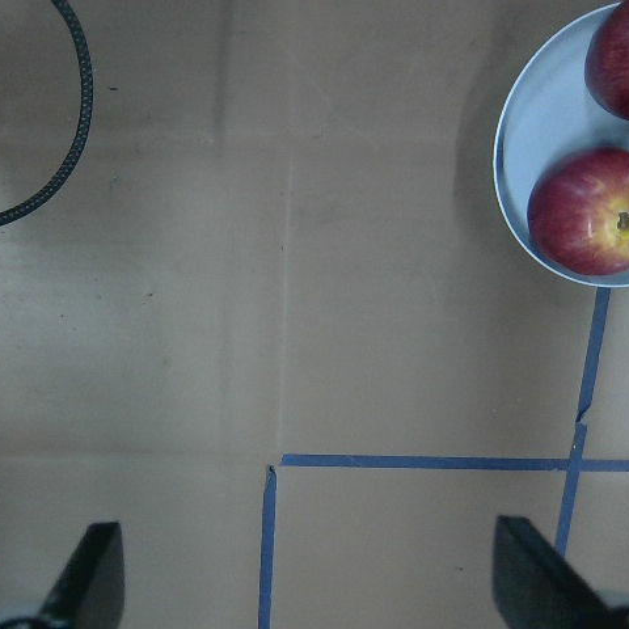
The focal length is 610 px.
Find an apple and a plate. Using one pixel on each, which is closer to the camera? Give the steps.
Apple: pixel (602, 203), depth ≈ 35.7 cm
Plate: pixel (552, 118), depth ≈ 40.4 cm
Compare the depths: 35.7 < 40.4
Closer to the camera: apple
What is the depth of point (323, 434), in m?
0.465
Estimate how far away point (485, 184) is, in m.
0.420
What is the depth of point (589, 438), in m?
0.468
